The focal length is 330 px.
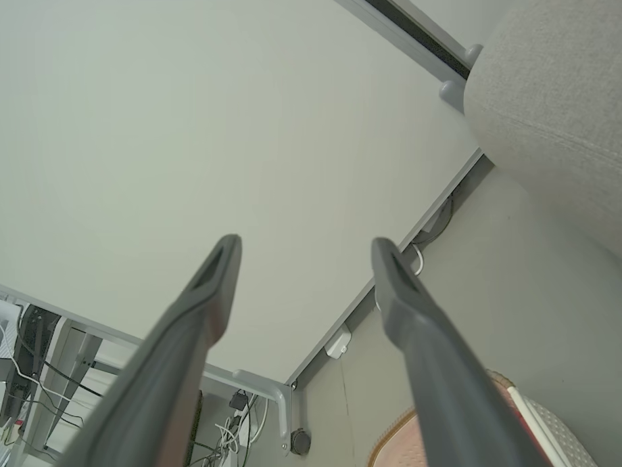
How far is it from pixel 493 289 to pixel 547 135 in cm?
45.6

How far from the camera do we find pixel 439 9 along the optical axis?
0.612 meters

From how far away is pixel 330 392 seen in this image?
0.971 m

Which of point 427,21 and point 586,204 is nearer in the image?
point 586,204

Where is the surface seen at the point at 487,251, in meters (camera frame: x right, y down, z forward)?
(0.375, 0.039, 0.703)

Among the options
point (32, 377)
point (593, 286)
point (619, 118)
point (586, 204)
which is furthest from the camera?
point (32, 377)

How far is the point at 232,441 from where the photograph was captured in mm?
1390

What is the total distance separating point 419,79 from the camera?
67.0cm

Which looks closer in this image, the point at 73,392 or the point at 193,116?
the point at 193,116

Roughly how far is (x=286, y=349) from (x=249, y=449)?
0.570 metres

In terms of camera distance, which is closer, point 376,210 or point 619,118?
point 619,118

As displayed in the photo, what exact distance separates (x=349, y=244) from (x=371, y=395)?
1.226ft

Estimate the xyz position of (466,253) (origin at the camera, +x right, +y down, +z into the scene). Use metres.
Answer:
(0.353, 0.046, 0.755)

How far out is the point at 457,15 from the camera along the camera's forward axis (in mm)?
619

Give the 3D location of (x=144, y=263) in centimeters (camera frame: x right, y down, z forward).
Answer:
(-41.9, 7.6, 82.3)

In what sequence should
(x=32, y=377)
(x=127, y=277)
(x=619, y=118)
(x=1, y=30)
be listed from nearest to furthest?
(x=619, y=118) < (x=1, y=30) < (x=127, y=277) < (x=32, y=377)

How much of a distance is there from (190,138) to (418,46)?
1.638 ft

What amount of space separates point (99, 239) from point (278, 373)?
0.647 m

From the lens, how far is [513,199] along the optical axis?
702 mm

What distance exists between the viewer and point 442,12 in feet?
2.018

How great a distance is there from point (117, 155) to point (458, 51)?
2.410 ft

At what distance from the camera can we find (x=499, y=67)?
1.137ft

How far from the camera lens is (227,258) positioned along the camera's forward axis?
0.089 m
